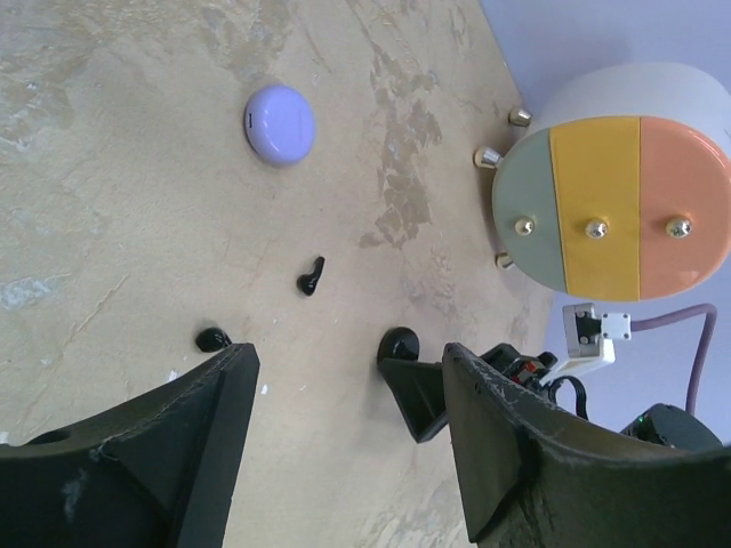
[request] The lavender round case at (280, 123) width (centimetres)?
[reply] 4.7
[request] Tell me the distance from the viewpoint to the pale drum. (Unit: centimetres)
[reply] 44.9
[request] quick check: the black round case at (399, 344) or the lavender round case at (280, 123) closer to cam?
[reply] lavender round case
